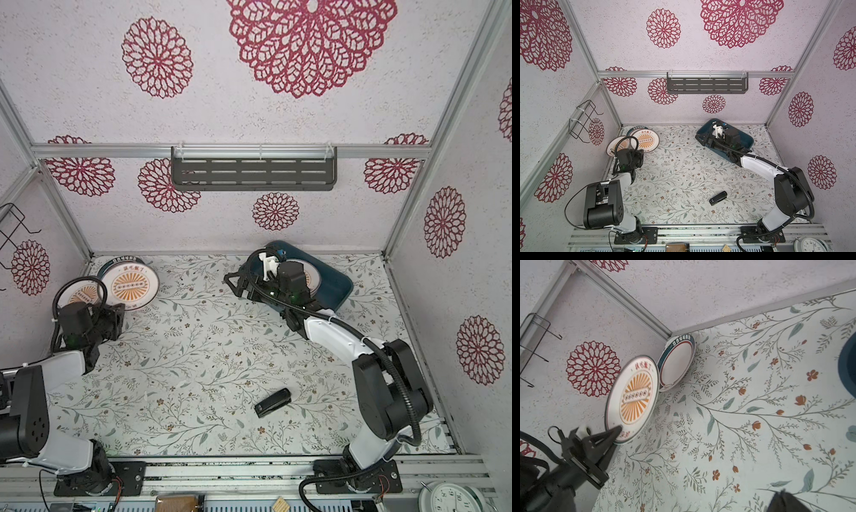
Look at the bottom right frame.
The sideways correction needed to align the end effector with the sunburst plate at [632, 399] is 9.3 centimeters left.
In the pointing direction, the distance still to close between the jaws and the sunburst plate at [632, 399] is 32.8 centimeters.
